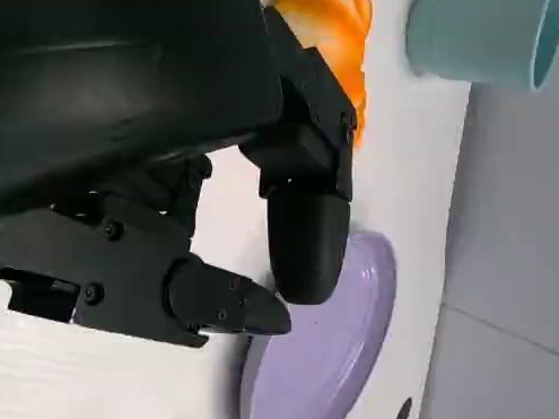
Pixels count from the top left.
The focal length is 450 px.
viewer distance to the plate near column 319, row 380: 37.9 centimetres
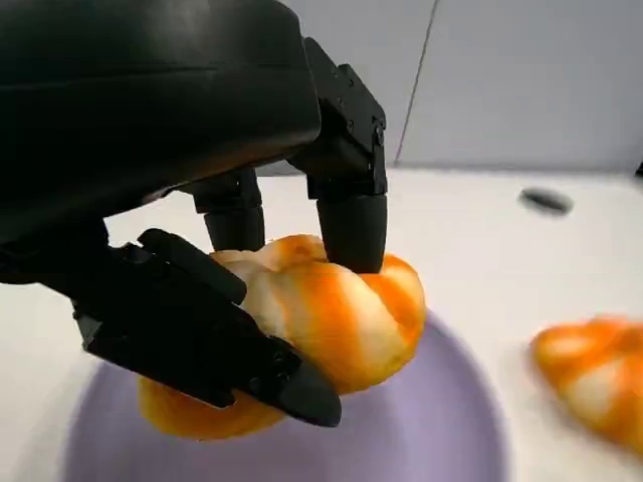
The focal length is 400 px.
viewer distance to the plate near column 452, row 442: 19.1 centimetres
